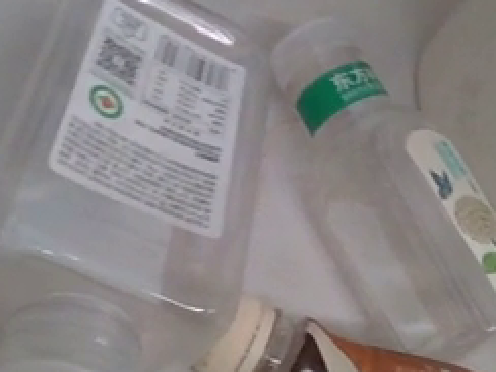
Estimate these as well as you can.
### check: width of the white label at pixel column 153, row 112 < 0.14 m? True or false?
true

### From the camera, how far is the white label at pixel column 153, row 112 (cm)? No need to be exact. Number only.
27

